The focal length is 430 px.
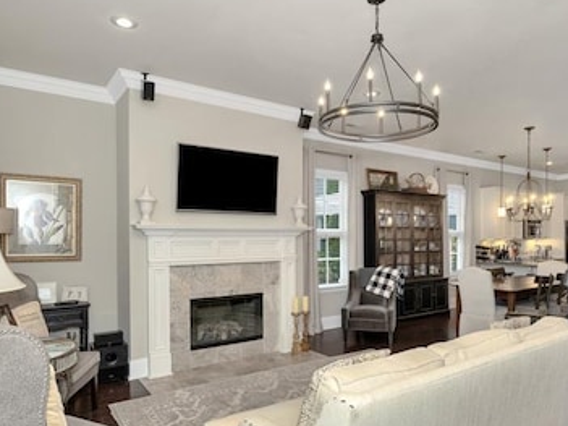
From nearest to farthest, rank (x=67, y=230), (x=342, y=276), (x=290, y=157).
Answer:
(x=67, y=230) < (x=290, y=157) < (x=342, y=276)

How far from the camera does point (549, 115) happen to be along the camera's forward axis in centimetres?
545

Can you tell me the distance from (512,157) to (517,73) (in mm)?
4649

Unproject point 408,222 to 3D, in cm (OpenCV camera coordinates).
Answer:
(202, 18, 694)

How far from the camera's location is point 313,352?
16.5ft

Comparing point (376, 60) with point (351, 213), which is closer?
point (376, 60)

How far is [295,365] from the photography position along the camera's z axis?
177 inches

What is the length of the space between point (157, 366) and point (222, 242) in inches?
56.3

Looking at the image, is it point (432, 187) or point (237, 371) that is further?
point (432, 187)

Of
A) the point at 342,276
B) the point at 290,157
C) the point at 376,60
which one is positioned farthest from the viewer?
the point at 342,276

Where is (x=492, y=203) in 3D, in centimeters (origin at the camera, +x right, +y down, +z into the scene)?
(426, -17, 872)

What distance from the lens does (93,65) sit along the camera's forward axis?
162 inches

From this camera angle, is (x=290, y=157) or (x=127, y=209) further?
(x=290, y=157)

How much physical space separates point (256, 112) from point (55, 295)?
9.39 feet

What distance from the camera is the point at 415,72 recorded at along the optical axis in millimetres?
4007

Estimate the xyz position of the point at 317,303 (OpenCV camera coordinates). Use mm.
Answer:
(476, 1272, 5906)

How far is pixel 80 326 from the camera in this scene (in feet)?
13.3

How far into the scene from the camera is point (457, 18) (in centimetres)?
311

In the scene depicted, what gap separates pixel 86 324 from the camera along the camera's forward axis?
4090mm

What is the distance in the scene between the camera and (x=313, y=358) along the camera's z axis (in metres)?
4.74

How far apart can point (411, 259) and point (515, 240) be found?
3503 mm

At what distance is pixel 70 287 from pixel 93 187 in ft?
3.48

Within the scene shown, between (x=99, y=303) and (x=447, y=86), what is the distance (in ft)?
13.9
